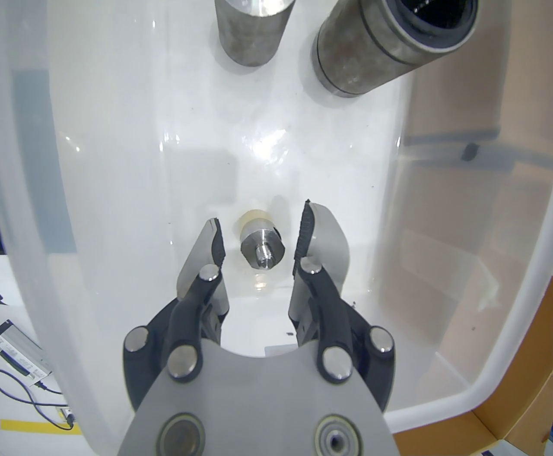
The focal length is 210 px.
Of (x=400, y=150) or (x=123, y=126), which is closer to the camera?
(x=123, y=126)

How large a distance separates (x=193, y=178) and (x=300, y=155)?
77mm

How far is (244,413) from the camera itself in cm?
4.8

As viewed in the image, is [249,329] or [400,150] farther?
[249,329]

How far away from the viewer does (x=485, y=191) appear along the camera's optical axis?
0.315 feet

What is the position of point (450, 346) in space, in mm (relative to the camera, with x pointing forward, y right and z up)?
(115, 110, -76)

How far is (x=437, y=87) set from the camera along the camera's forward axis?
0.384 feet

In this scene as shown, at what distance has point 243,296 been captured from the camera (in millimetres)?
177

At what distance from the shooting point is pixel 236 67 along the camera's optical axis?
12.7 centimetres

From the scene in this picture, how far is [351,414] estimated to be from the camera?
0.047 m

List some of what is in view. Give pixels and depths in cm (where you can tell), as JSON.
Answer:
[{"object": "clear plastic bin", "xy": [432, 402]}, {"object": "sleeve bearing", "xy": [389, 43], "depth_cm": 7.4}, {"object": "steel cylinder", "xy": [250, 30], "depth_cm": 8.8}, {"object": "small metal fitting", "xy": [259, 247]}]

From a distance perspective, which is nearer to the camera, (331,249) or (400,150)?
(331,249)

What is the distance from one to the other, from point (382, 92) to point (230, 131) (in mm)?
113

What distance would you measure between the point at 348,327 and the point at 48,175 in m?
0.194

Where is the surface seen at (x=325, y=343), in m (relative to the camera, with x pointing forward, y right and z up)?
(0.061, 0.017, -0.037)

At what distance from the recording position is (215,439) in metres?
0.043

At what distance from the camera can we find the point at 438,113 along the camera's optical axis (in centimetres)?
11.8

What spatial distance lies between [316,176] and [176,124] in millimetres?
102
